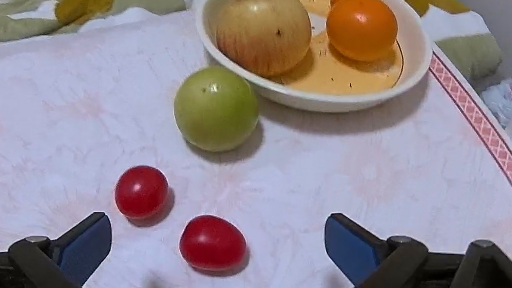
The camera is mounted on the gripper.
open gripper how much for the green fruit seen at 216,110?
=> It measures about 5.4 centimeters.
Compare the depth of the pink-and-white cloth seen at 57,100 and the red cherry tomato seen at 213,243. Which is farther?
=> The pink-and-white cloth is more distant.
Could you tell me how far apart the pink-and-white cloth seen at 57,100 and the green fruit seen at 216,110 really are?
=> About 14.5 centimeters, straight-line.
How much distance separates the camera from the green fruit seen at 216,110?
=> 22.9 centimeters or so.
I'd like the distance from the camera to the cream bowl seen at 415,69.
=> 26.7 centimeters.
